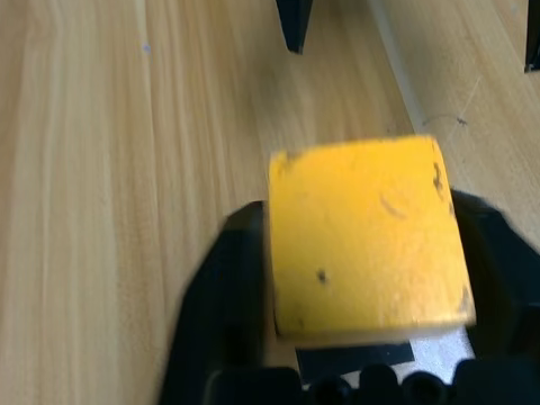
In this image, is the yellow block at pixel (367,234) narrower than 3 cm?
no

